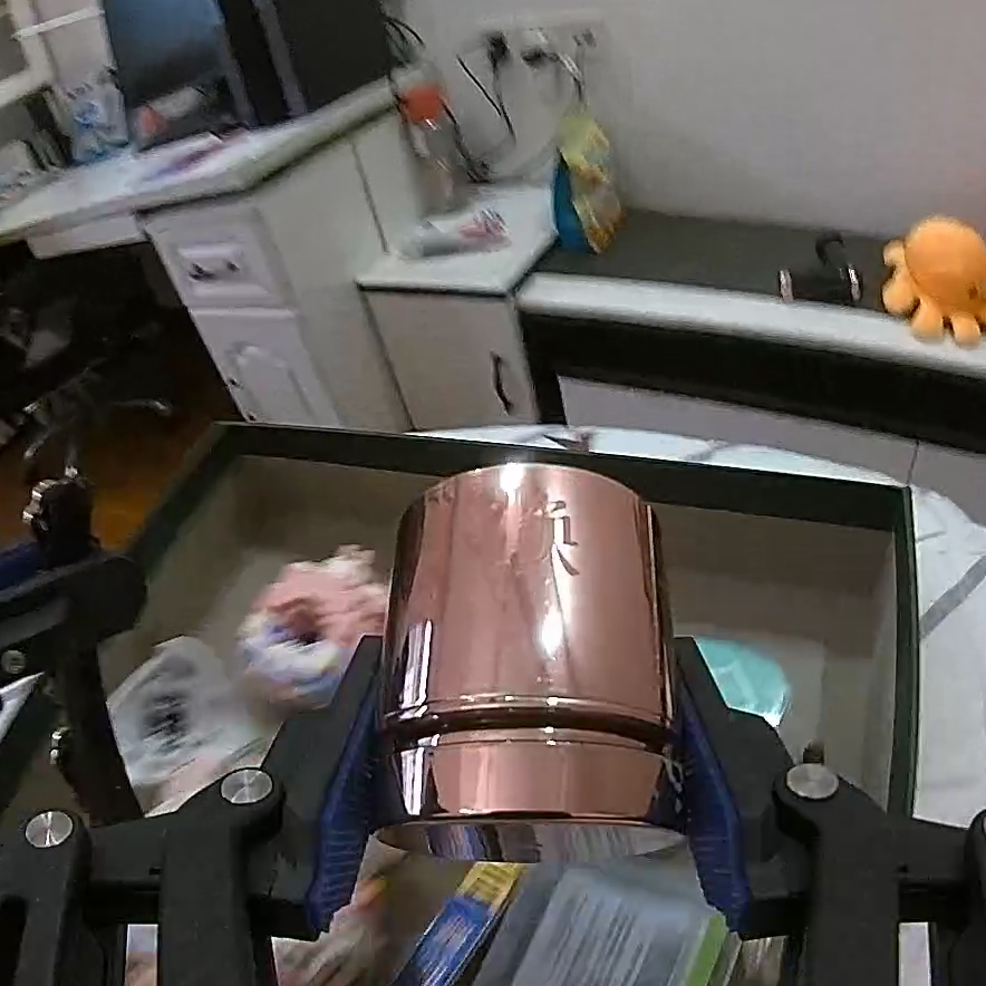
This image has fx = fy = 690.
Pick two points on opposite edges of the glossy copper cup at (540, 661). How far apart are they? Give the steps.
Actual span: about 4.0 cm
Opposite edges: (385, 665), (670, 659)
Span in pixels = sqrt((670 - 385)^2 + (665 - 659)^2) = 285 px
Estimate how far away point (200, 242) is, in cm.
100.2
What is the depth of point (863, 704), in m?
0.19
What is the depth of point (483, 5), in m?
1.05
